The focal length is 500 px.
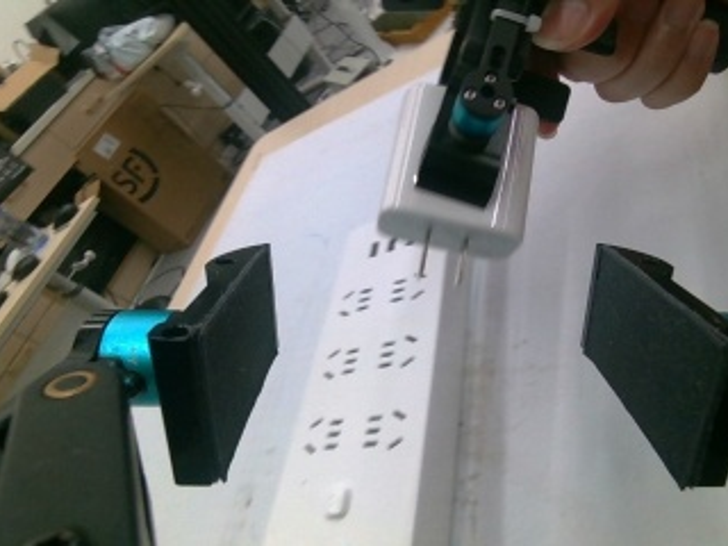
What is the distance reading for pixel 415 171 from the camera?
15.7 centimetres

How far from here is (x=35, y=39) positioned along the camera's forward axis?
2.648 m

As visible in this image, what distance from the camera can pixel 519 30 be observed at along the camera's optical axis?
5.75 inches

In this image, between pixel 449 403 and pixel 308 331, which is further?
pixel 308 331

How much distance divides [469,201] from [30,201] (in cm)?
283.6

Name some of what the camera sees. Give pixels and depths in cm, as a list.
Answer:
- long white power strip [383,376]: 25.8 cm

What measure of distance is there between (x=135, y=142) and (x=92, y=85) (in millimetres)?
401

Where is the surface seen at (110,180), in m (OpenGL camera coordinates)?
(-1.226, 0.447, -2.444)

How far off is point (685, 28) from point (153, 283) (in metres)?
2.828

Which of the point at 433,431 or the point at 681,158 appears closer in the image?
the point at 433,431

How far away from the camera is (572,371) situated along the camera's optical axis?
0.226 m

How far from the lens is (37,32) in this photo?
2.588 metres

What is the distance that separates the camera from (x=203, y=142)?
9.455 ft

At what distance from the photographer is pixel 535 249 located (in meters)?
0.284

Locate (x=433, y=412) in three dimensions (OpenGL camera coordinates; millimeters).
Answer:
(33, -66, -231)

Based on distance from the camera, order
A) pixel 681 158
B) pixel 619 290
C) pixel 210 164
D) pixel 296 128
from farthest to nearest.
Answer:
pixel 210 164 → pixel 296 128 → pixel 681 158 → pixel 619 290

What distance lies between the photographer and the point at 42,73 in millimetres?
2610

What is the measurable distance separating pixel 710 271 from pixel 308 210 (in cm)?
35.6
